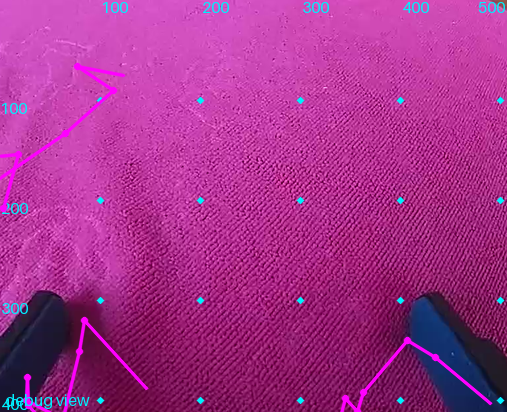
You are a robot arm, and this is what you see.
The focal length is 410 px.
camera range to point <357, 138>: 155mm
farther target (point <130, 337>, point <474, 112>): point <474, 112>
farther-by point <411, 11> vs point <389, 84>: 36mm
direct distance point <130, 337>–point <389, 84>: 148mm
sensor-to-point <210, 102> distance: 163mm
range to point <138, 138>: 152mm
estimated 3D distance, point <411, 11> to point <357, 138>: 115mm
